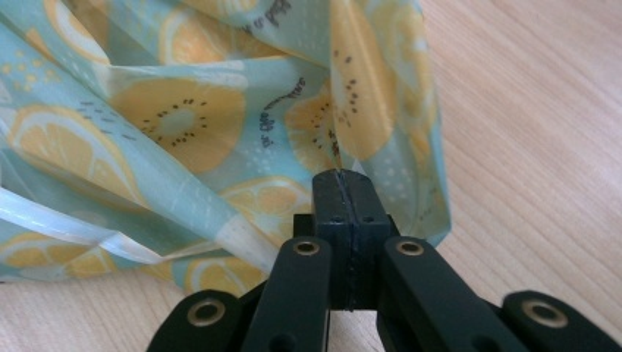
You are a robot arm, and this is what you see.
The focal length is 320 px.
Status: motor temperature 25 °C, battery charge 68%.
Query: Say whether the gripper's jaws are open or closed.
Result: The gripper's jaws are closed.
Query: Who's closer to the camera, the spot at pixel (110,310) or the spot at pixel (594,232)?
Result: The spot at pixel (110,310) sits closer.
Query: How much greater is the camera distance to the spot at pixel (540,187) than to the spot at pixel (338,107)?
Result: Estimated 41 millimetres.
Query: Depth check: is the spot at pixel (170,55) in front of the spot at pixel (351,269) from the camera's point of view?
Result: no
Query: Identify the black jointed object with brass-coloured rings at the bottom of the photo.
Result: It is the gripper that the camera is looking along.
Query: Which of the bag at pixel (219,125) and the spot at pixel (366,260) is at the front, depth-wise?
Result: The closer one is the spot at pixel (366,260).
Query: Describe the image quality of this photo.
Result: Slightly soft and a bit grainy.
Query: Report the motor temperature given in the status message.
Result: 25 °C
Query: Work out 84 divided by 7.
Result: 84 divided by 7 is 12.
